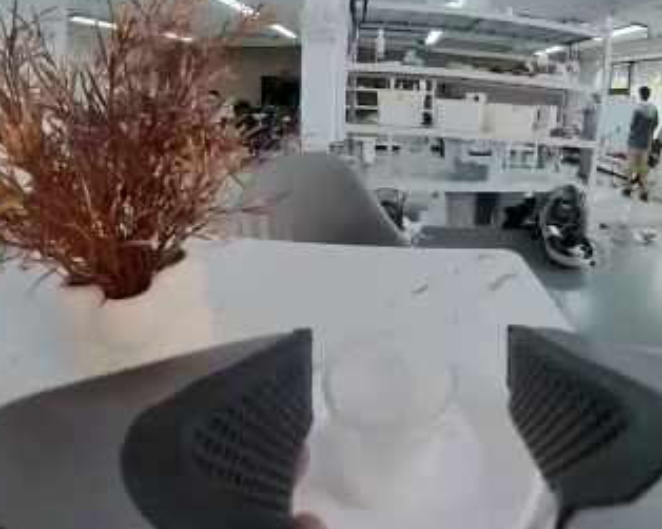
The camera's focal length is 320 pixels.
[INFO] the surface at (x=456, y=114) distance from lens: 1.828 m.
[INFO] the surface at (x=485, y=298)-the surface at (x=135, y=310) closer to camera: The surface at (x=135, y=310).
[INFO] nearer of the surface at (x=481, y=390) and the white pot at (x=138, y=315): The white pot at (x=138, y=315).
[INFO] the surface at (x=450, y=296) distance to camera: 0.328 m.
